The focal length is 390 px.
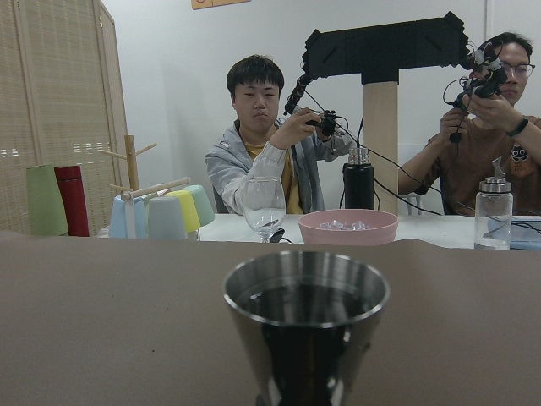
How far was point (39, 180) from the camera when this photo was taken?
80.2 centimetres

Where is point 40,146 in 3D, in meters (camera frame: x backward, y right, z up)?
(-1.520, -0.894, 0.226)

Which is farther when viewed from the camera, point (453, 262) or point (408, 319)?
point (453, 262)

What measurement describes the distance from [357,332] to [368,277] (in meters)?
0.053

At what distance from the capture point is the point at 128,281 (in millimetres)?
486

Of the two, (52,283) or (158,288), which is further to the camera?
(52,283)

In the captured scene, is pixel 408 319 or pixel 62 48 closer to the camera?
pixel 408 319

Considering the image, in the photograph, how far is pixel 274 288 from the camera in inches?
8.85

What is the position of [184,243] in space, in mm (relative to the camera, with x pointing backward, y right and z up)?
(-643, -141, -62)

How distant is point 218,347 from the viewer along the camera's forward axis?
32.4cm

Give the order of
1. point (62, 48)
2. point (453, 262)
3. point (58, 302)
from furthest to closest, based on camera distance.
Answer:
point (62, 48) → point (453, 262) → point (58, 302)

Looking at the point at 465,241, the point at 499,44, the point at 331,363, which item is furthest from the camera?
the point at 499,44

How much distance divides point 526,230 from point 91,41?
1827 mm

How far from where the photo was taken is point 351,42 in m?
1.089

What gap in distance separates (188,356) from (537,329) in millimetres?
286

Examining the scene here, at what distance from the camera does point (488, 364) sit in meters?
0.281

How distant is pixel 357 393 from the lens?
0.258m

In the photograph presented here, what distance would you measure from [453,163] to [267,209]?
40.71 inches

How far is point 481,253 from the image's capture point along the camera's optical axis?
0.515 meters

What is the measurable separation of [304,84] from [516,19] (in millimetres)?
1626

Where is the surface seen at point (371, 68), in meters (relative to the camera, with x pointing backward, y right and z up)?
(-1.090, 0.279, 0.377)

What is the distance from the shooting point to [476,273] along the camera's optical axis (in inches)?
17.66

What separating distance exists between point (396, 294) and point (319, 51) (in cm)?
89.2
